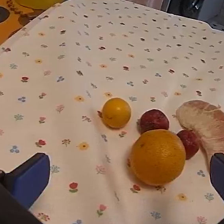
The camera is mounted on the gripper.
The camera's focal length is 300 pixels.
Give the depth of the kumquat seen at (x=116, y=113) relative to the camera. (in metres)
Roughly 0.245 m
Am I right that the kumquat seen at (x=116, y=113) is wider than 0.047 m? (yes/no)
No
